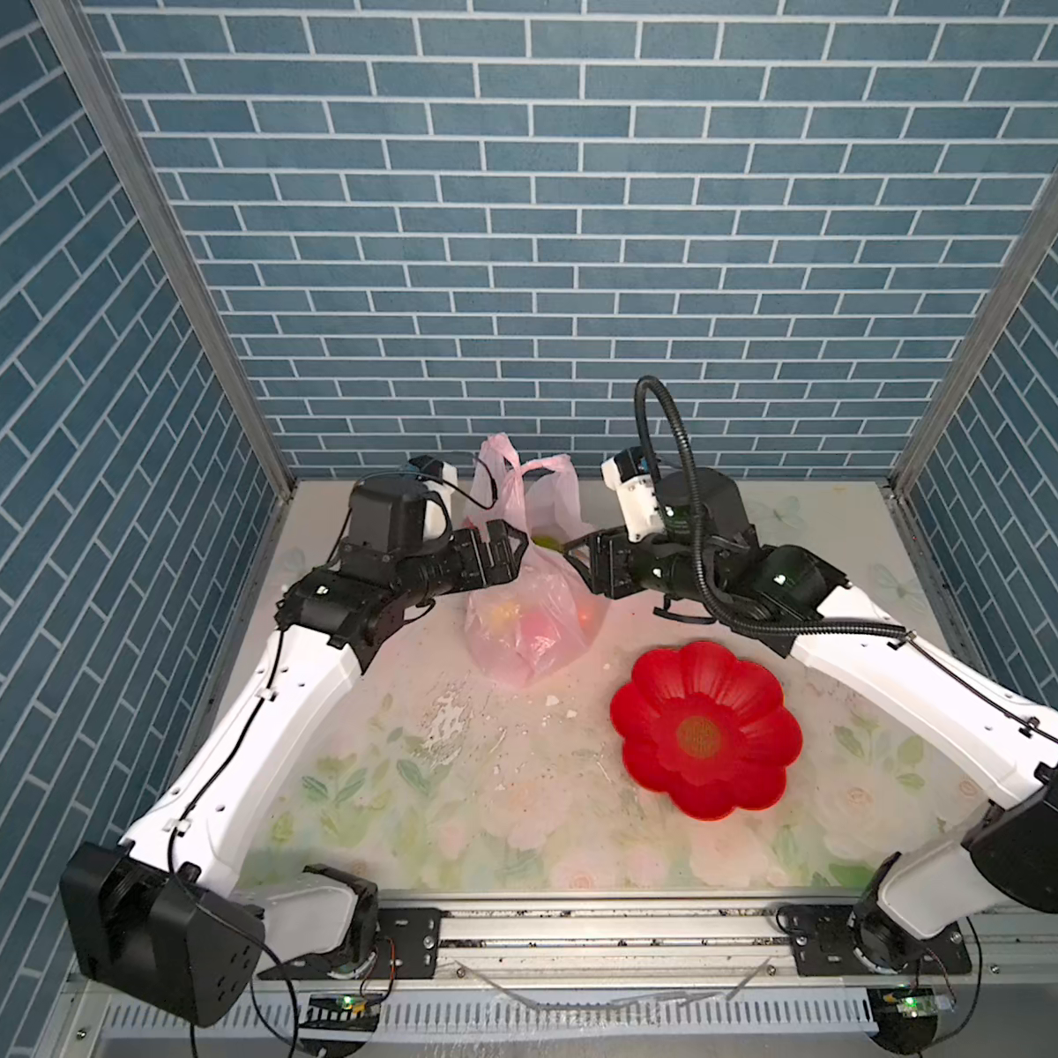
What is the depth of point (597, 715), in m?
0.943
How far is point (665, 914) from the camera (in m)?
0.787
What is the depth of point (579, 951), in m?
0.754
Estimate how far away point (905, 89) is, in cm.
77.7
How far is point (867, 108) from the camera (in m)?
0.790
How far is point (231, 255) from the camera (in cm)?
92.8
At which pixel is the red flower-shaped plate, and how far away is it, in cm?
(710, 730), 92.3 cm
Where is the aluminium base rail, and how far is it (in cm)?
(631, 979), 73.6 cm
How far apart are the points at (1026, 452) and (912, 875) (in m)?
0.650
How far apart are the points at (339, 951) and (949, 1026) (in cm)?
65.0
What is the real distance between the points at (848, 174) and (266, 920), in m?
1.034
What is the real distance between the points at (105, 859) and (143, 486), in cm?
61.3
